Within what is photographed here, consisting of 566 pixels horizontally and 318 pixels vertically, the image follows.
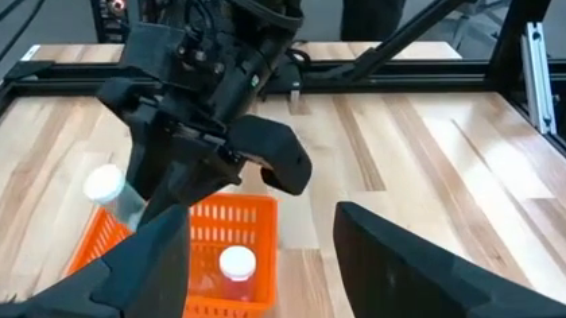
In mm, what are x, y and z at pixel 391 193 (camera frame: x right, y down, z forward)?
(115, 37, 492)

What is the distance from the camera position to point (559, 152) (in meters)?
0.573

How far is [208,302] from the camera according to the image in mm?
302

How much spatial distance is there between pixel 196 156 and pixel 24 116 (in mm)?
406

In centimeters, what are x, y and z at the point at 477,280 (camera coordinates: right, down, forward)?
(2.9, 1.8, 7.0)

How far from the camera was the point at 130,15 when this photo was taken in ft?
6.023

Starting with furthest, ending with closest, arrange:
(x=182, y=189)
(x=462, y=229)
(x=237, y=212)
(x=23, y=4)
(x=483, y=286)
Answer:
(x=23, y=4), (x=462, y=229), (x=237, y=212), (x=182, y=189), (x=483, y=286)

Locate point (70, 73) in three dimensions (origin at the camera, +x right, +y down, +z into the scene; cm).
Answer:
(-32.8, -13.2, 63.4)

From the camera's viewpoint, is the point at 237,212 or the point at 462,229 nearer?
the point at 237,212

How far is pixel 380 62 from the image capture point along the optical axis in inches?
25.11

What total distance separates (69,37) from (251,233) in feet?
9.158

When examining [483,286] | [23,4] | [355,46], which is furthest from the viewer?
[23,4]

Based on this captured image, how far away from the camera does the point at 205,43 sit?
280 millimetres

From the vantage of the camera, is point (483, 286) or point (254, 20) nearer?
point (483, 286)

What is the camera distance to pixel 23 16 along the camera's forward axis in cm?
298.4

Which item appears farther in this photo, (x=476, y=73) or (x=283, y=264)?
(x=476, y=73)

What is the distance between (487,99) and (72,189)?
58.0 cm

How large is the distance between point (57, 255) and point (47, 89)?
1.054 feet

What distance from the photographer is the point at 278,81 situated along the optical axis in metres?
0.630

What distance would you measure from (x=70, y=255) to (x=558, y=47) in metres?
3.104

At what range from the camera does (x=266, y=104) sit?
62.0cm

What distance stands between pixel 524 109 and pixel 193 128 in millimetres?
523

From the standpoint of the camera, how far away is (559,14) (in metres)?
3.270
